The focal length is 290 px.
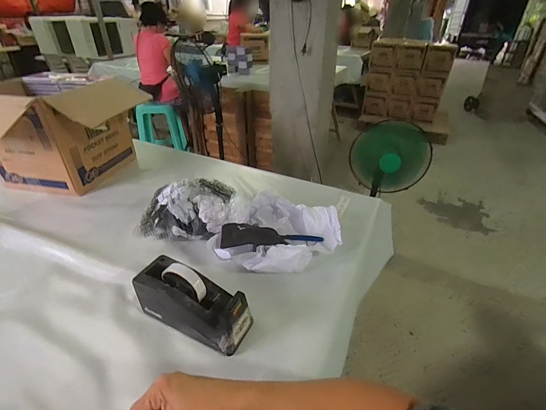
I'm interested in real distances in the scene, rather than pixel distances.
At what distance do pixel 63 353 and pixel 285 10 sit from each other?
4.219ft

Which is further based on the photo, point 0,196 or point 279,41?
point 279,41

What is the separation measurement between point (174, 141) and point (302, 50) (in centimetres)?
162.9

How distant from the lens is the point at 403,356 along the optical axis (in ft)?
4.23

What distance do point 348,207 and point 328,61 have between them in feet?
2.88

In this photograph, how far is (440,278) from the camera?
1.66 meters

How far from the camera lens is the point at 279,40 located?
1.26 m

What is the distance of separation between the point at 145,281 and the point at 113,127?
67.2 cm

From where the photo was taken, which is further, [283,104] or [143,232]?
[283,104]

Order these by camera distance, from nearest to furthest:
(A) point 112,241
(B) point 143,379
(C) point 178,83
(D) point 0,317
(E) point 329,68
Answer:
(B) point 143,379 < (D) point 0,317 < (A) point 112,241 < (E) point 329,68 < (C) point 178,83

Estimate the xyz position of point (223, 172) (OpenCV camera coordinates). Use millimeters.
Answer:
(-172, -113, 1015)

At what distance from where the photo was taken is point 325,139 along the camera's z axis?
170.6 cm

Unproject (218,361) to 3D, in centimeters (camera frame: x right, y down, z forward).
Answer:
(-8.9, 25.5, 47.5)

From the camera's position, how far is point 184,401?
0.924 ft

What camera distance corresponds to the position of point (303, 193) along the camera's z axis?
92.7 cm

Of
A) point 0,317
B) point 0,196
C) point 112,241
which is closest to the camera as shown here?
point 0,317

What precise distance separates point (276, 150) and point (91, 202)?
39.94 inches

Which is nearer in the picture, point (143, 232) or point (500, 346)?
point (143, 232)

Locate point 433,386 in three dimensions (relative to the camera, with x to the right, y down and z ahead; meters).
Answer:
(0.665, 0.753, 1.210)

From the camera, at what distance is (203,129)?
248.9 centimetres

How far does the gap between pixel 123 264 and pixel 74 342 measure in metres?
0.18

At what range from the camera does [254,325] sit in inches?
21.19

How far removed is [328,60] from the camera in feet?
4.50
